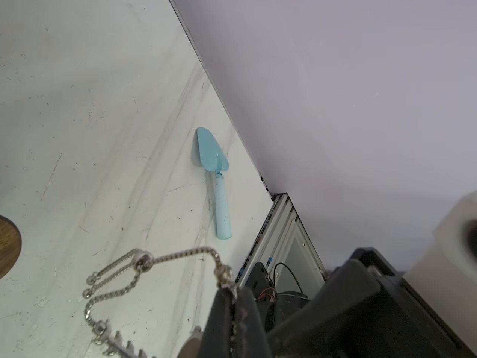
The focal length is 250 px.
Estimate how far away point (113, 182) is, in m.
0.338
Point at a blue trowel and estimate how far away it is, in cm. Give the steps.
Position in the image: (215, 163)
Edge pixels: (207, 129), (231, 236)
Span in pixels = √((231 − 207)² + (236 − 129)²) = 110 px
True span ≈ 19.4 cm
Depth = focal length × true span / span in pixels = 250 × 19.4 / 110 = 44.1 cm
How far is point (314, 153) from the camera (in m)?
0.598
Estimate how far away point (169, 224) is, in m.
0.389
